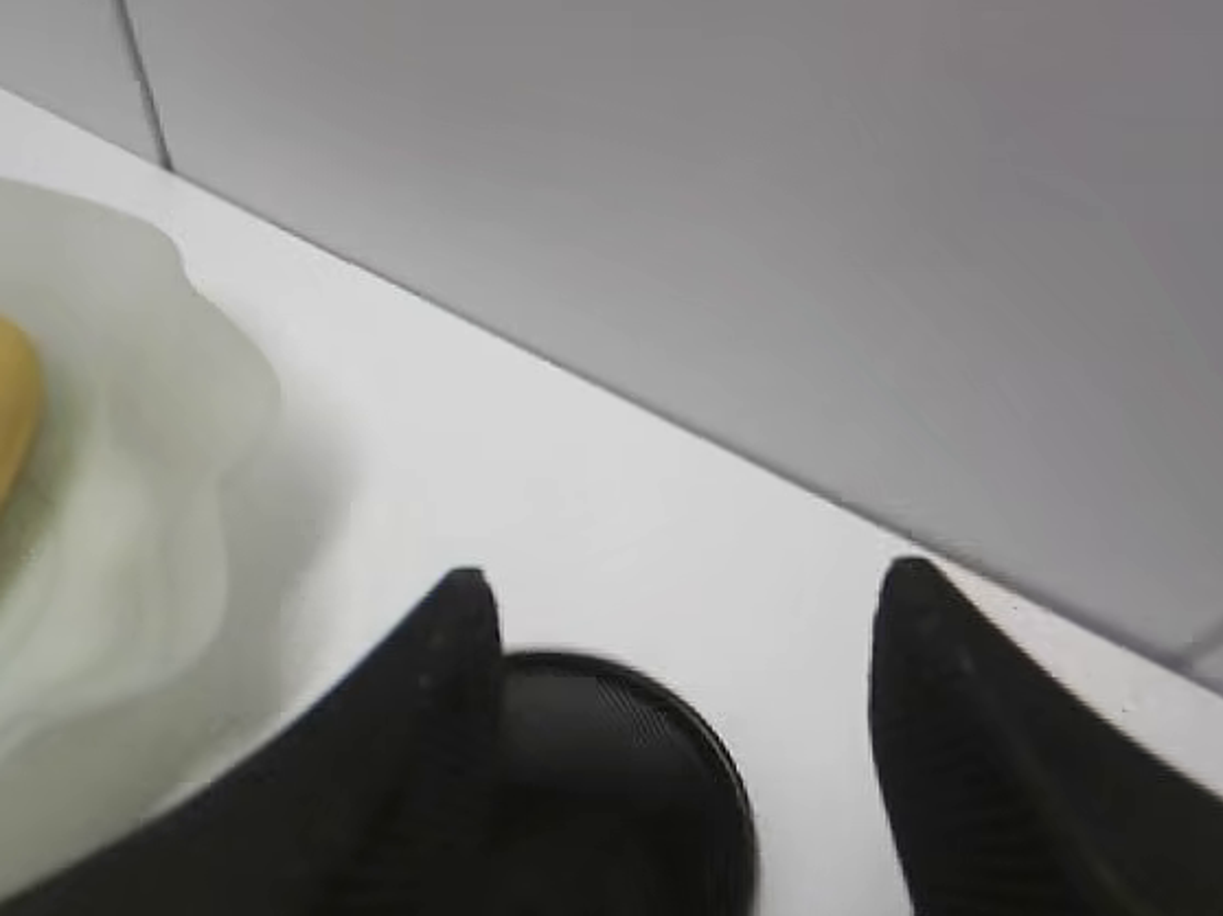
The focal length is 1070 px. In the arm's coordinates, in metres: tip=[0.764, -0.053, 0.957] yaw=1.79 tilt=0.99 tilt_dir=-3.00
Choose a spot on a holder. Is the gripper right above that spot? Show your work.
Holder: at (638, 820)
Going straight down, the gripper lands at: (606, 895)
Gap right in the picture: about 0.007 m
Gap up in the picture: about 0.017 m
Picture right, in the arm's axes = (cos(yaw), sin(yaw)) = (cos(1.79), sin(1.79)) = (-0.217, 0.976)
Picture up, in the arm's axes = (-sin(yaw), cos(yaw)) = (-0.976, -0.217)
Move = gap right * picture right + gap up * picture up = 0.007 * (-0.217, 0.976) + 0.017 * (-0.976, -0.217) = (-0.018, 0.003) m
New position = tip + move = (0.764, -0.053) + (-0.018, 0.003) = (0.746, -0.050) m
Distance to move = sqrt((-0.018)^2 + 0.003^2) = 0.018 m
Lined up (within 0.02 m)? 0.018 < 0.02, so yes
